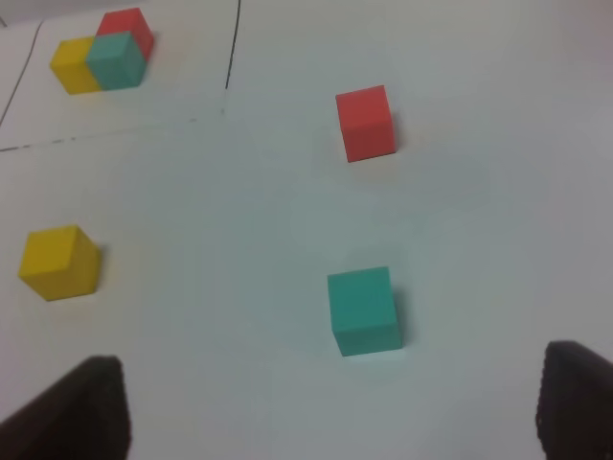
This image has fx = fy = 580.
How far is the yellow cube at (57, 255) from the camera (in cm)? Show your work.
Physical size ≈ 5.2 cm
Opposite edges: (53, 228), (65, 297)
Size in pixels = √((65 − 53)² + (297 − 228)²) = 70 px
Depth = focal length × physical size ÷ size in pixels = 580 × 5.2 ÷ 70 = 43.1 cm
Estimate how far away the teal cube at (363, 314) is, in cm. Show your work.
Physical size ≈ 5.1 cm
Opposite edges: (357, 271), (370, 352)
Size in pixels = √((370 − 357)² + (352 − 271)²) = 82 px
Depth = focal length × physical size ÷ size in pixels = 580 × 5.1 ÷ 82 = 36.1 cm
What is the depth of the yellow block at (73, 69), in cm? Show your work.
Physical size ≈ 5.2 cm
Opposite edges: (70, 41), (77, 93)
Size in pixels = √((77 − 70)² + (93 − 41)²) = 52 px
Depth = focal length × physical size ÷ size in pixels = 580 × 5.2 ÷ 52 = 58.0 cm
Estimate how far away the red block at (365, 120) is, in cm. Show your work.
Physical size ≈ 5.5 cm
Opposite edges: (359, 90), (373, 156)
Size in pixels = √((373 − 359)² + (156 − 90)²) = 67 px
Depth = focal length × physical size ÷ size in pixels = 580 × 5.5 ÷ 67 = 47.6 cm
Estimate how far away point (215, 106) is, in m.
0.55
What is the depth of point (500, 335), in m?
0.36
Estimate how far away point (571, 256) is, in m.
0.38
